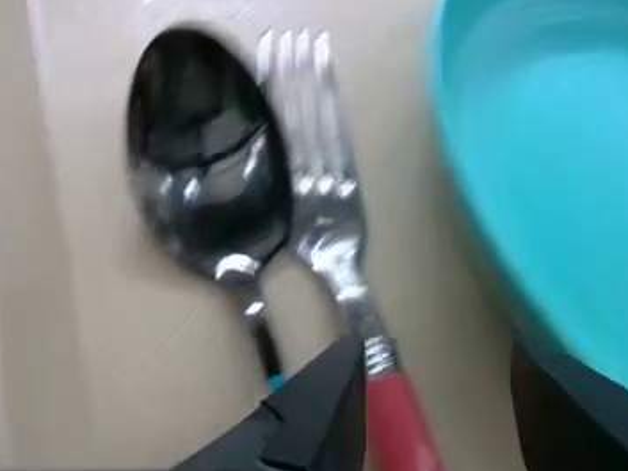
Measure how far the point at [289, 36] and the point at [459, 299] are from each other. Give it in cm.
10.6 centimeters

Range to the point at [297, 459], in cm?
6.1 centimeters

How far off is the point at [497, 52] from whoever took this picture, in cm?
21.1 centimeters

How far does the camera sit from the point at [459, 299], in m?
0.162 meters

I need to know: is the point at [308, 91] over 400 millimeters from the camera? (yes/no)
no

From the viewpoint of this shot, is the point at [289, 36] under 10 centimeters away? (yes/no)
no

